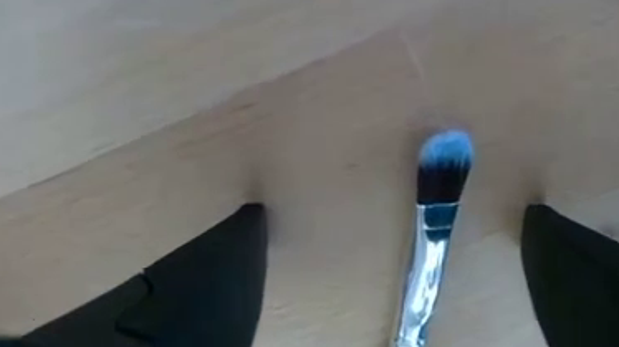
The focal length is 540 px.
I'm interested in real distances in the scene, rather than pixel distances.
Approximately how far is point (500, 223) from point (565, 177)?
15 millimetres

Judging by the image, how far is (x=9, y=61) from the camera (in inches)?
3.45

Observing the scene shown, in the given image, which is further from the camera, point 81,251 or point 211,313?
point 81,251

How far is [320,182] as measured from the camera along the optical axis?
96 millimetres

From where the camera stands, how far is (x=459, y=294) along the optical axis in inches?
4.25

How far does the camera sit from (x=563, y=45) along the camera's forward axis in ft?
0.271

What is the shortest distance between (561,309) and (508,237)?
17mm

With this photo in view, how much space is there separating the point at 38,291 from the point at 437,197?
0.079m

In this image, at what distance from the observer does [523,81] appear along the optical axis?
3.39 inches

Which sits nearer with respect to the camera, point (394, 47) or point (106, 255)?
point (394, 47)

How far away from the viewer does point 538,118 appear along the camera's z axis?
8.9cm

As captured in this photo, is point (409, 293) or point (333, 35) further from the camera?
point (409, 293)

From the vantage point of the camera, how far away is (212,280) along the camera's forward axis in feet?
0.250

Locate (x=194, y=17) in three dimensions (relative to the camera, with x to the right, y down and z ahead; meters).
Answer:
(-0.018, -0.024, 0.083)

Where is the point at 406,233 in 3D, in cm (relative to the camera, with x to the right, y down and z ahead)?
(1.8, 1.1, 10.1)

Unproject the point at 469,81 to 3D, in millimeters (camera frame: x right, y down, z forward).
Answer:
(27, -15, 86)

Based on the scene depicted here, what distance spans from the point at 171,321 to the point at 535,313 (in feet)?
0.228

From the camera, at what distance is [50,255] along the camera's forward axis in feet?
0.346

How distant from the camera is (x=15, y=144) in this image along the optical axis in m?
0.095

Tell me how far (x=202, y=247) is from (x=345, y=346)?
46 mm
